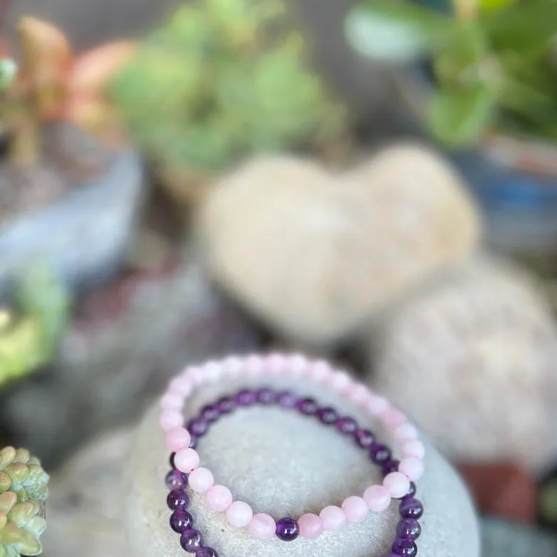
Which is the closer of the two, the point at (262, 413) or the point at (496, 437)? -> The point at (262, 413)
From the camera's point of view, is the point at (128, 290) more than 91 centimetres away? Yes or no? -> No
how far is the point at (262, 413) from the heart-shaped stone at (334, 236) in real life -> 12.4 centimetres
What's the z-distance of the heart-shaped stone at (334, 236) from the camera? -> 46.2 centimetres
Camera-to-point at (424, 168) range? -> 47.6 centimetres
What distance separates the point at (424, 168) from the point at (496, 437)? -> 10.3 centimetres
